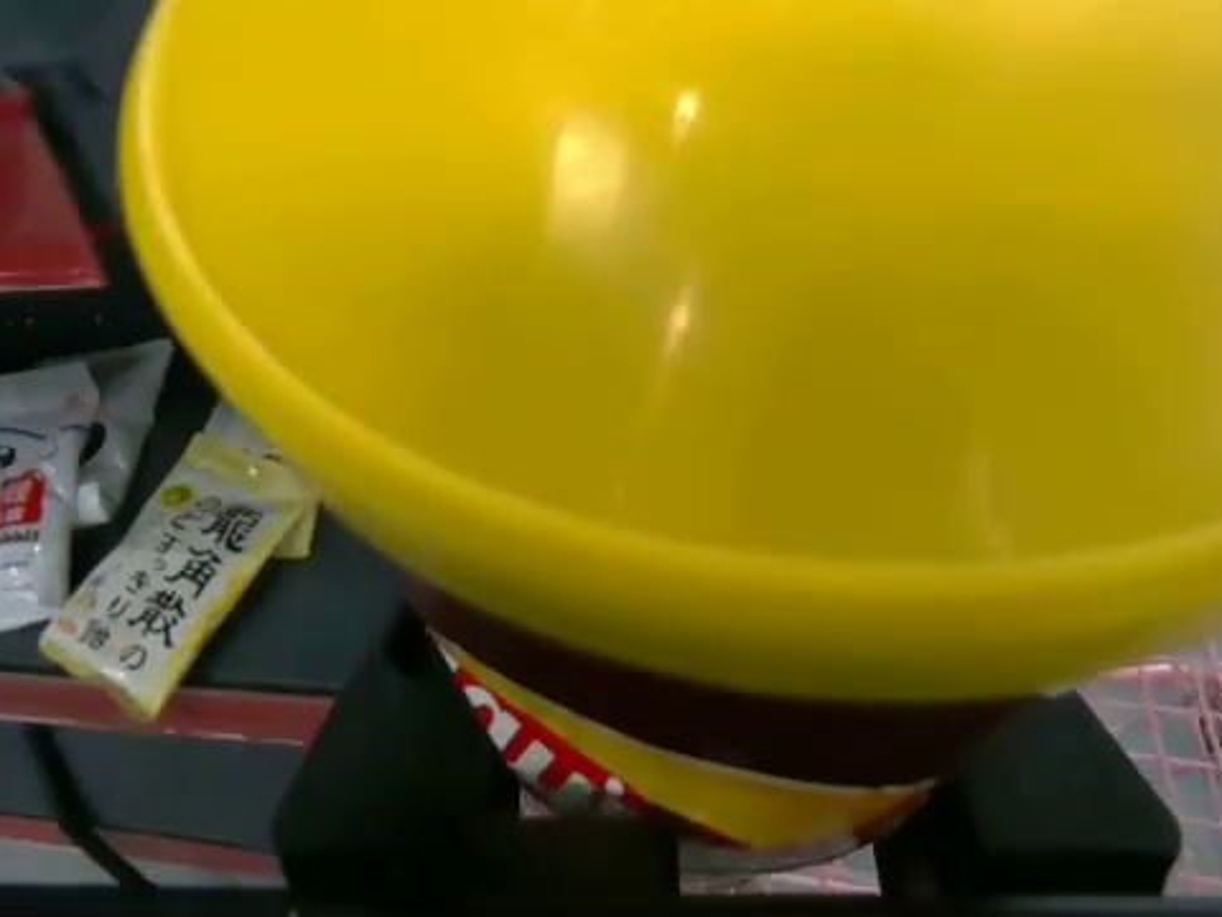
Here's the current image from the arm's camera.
the potato-slice bag seen at (x=141, y=615) actual length ... 18.2 cm
